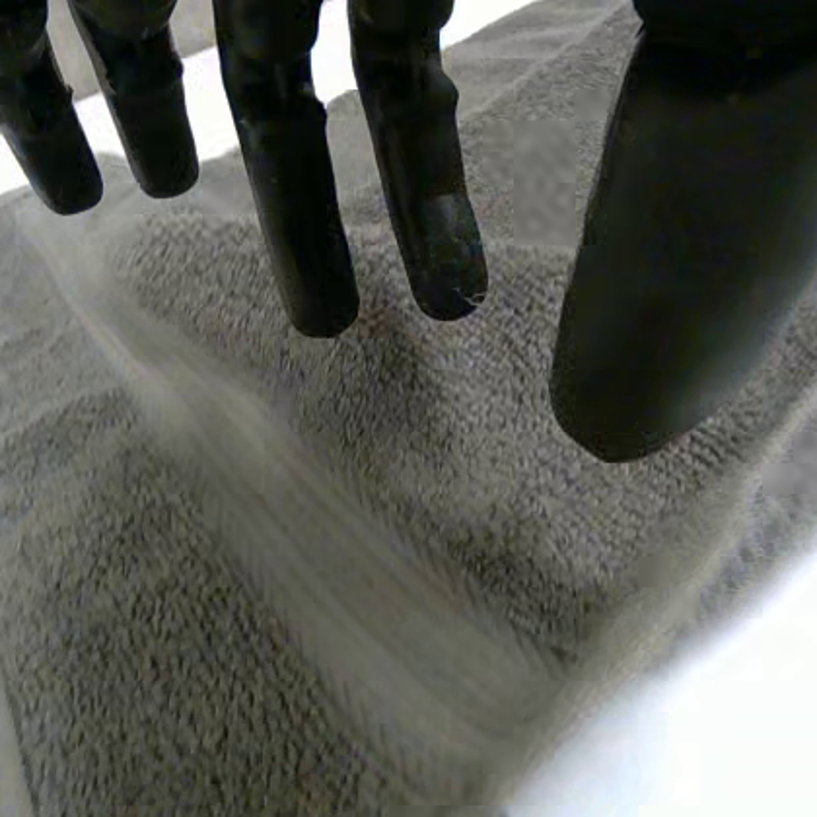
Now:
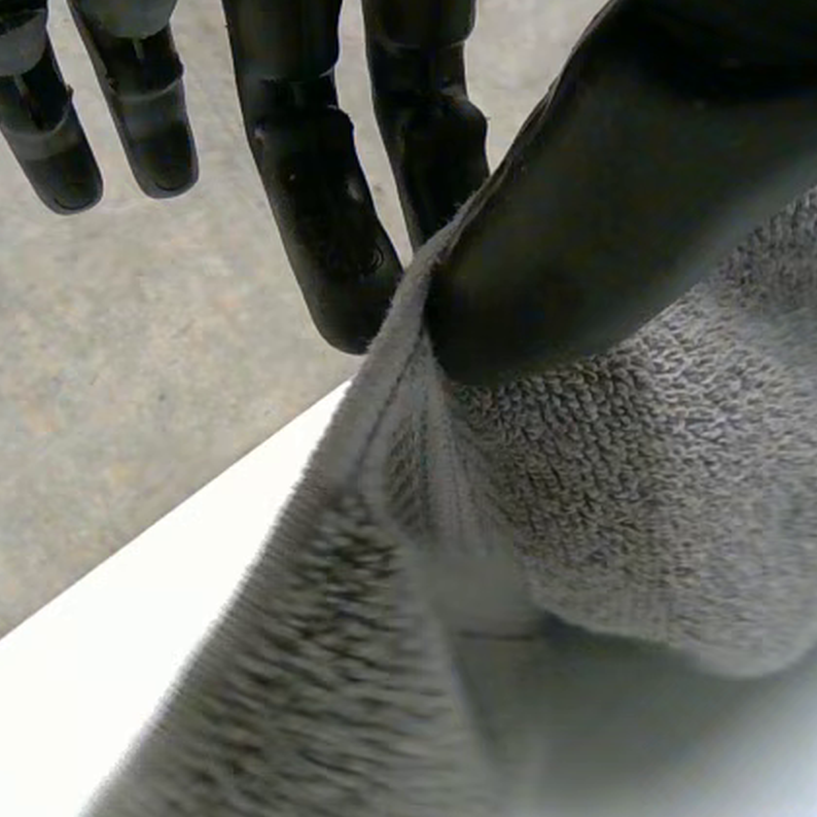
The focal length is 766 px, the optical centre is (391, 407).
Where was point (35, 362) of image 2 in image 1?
out of view
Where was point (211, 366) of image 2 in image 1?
out of view
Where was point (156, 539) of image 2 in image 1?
out of view
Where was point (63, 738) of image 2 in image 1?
out of view
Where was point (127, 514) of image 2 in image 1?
out of view
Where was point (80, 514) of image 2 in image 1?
out of view
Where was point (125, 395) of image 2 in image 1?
out of view
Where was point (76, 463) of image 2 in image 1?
out of view
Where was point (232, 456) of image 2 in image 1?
out of view
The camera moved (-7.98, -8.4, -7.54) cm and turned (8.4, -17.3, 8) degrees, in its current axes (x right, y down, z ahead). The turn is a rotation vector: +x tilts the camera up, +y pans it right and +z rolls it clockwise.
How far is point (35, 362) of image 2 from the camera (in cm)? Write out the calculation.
In image 1: out of view, so can't triangulate
Depth ≈ 70.3 cm
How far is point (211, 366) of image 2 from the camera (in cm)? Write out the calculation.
In image 1: out of view, so can't triangulate
Depth ≈ 77.1 cm
